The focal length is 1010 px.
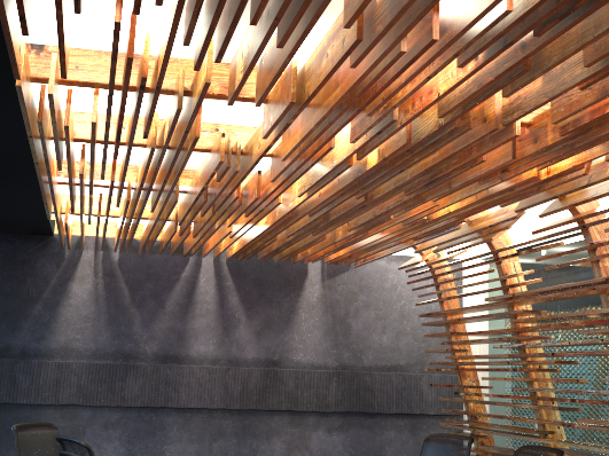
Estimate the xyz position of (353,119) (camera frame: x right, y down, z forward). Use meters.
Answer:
(0.27, -0.59, 5.45)

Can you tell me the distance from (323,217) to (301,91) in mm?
3568

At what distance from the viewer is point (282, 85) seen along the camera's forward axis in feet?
16.2

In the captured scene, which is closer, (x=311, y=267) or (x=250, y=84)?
(x=250, y=84)

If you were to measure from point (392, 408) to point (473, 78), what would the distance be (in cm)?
775

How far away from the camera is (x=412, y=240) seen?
9.72m

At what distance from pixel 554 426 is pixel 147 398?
456 centimetres

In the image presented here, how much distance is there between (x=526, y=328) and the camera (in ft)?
26.3

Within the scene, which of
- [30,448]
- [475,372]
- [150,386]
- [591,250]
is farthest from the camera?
[150,386]

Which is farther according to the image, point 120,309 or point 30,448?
point 120,309

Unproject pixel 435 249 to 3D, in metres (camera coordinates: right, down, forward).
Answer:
(1.23, 0.19, 9.50)

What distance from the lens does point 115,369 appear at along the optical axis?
1114 cm

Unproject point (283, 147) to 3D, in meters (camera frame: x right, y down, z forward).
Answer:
(-0.12, -0.48, 5.97)

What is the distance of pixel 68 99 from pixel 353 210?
303cm

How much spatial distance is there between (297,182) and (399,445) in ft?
17.4

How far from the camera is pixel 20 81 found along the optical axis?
15.1ft

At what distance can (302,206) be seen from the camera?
8092 millimetres

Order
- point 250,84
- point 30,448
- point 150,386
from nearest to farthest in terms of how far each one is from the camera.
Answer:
point 250,84, point 30,448, point 150,386

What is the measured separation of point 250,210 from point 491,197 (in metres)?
1.97

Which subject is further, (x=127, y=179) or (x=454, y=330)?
(x=454, y=330)

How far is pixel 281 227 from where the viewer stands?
29.3ft

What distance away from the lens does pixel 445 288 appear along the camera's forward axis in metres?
10.3

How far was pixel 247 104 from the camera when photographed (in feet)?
23.8
